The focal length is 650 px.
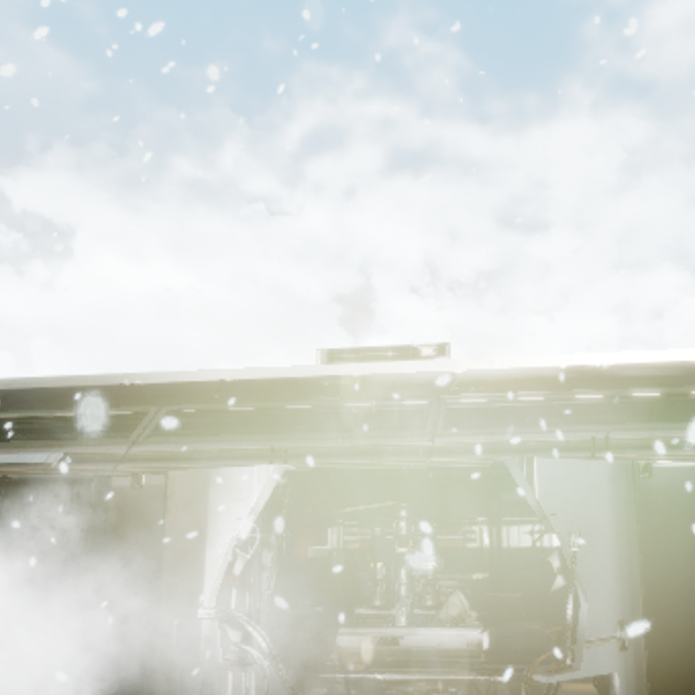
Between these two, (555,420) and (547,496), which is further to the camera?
(555,420)

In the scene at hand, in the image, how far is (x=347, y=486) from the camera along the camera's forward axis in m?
14.2

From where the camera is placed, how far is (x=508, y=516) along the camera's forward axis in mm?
14000

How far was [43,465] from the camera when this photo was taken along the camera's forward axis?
8.14 m

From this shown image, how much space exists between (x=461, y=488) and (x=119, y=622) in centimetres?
817

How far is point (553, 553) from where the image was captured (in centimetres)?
551

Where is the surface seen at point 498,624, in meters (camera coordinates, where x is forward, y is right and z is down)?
(12.22, 2.99, 5.53)

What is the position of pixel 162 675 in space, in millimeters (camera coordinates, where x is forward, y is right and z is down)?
(6548, -1765, 3248)

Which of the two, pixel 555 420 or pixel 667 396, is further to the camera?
pixel 555 420

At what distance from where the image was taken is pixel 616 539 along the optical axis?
18.5ft

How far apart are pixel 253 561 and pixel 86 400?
4.99 metres

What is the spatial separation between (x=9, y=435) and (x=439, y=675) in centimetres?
984

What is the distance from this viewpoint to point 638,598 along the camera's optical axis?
561cm

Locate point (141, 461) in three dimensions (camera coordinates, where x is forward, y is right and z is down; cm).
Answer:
(783, -227, 135)

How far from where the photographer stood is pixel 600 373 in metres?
8.70

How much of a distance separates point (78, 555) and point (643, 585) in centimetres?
582

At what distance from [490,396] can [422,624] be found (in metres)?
7.06

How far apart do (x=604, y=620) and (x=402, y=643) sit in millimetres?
7541

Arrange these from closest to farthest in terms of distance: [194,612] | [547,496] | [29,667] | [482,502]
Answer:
[547,496] < [194,612] < [29,667] < [482,502]

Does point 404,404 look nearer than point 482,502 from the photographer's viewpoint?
Yes

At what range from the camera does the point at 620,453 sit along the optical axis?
628 cm

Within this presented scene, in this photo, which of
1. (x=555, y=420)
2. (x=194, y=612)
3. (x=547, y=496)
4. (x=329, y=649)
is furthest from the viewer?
(x=329, y=649)

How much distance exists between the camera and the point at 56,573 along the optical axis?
289 inches
